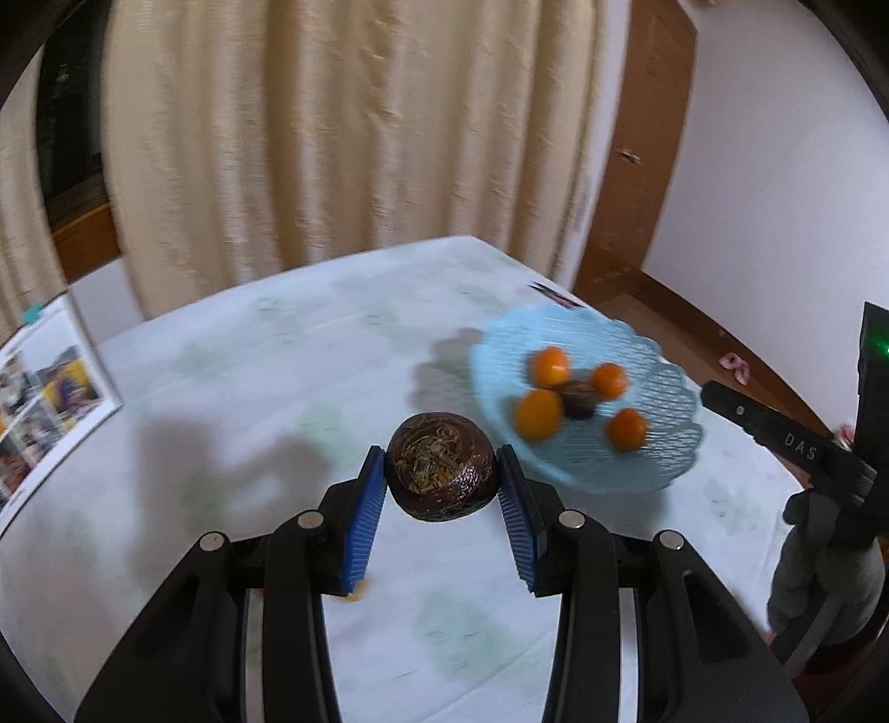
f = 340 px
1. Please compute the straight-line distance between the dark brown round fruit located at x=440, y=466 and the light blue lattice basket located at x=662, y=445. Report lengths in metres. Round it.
Around 0.25 m.
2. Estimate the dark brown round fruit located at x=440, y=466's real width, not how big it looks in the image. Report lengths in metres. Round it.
Around 0.04 m.
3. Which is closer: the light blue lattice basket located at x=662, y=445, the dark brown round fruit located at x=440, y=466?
The dark brown round fruit.
